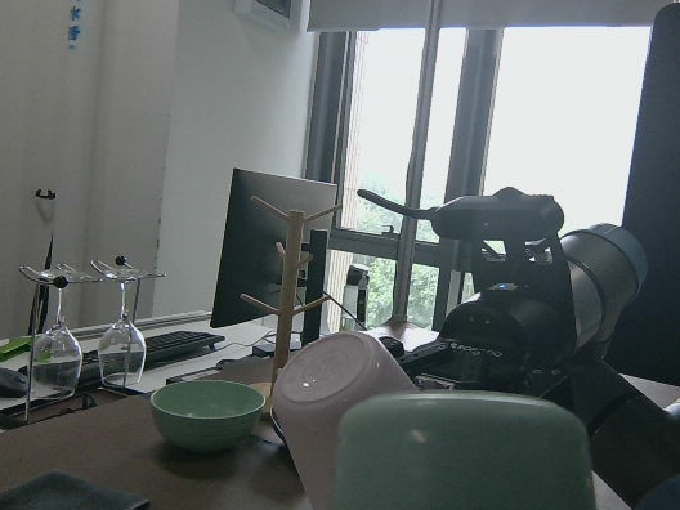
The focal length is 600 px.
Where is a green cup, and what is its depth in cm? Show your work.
Position in the image: (470, 475)
Opposite edges: (335, 475), (591, 475)
Size in pixels = 591 - 335 = 256 px
Actual size: about 5.1 cm
Distance from the camera = focal length * actual size / size in pixels = 600 * 5.1 / 256 = 12.0 cm
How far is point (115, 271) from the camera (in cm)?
103.4
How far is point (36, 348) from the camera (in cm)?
94.2
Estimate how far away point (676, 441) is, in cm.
45.7
